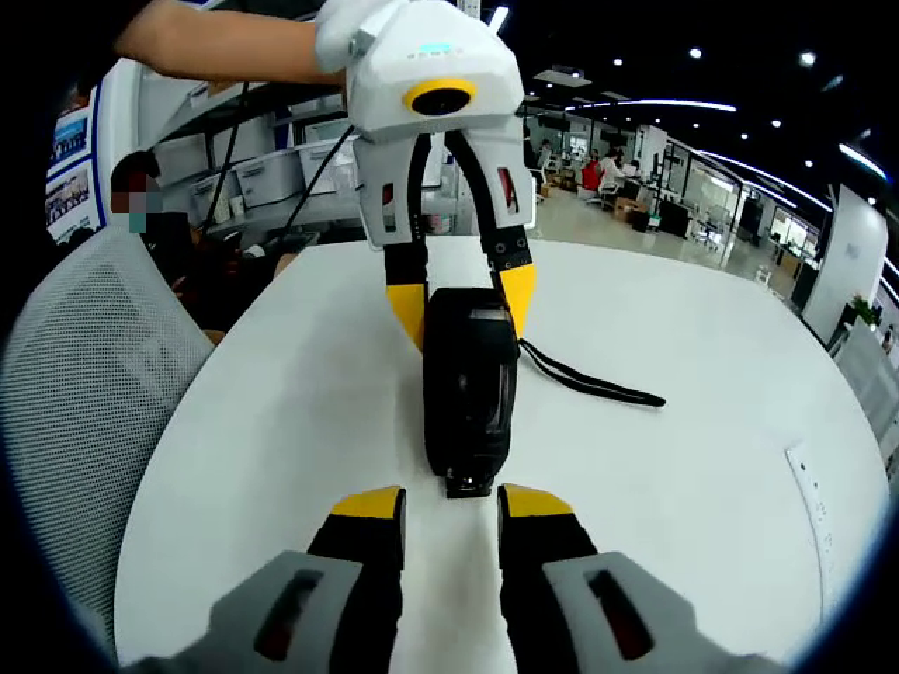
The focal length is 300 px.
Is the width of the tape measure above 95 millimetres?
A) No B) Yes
A)
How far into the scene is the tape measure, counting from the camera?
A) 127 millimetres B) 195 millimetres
A)
